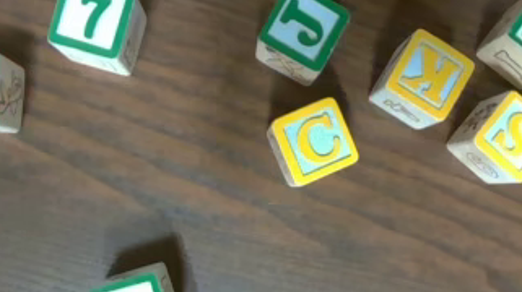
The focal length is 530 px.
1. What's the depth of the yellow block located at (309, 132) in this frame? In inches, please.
Roughly 8.8 inches
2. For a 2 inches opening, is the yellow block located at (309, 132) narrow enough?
Yes
